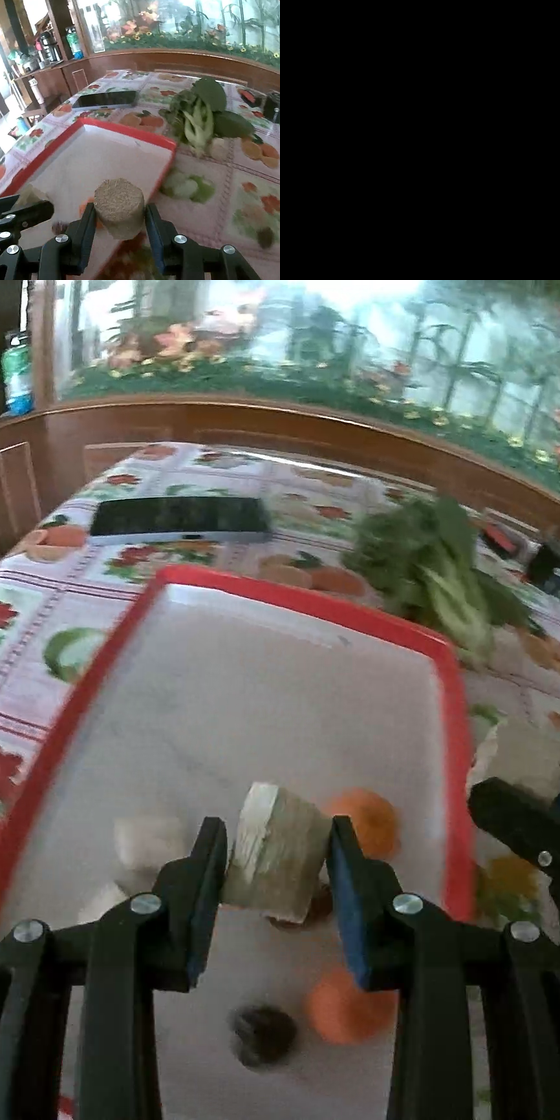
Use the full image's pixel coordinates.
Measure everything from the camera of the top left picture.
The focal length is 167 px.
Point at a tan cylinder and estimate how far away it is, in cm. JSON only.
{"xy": [119, 207], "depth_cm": 10.5}
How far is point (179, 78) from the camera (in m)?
0.429
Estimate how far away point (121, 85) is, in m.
0.466
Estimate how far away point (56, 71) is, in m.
1.213
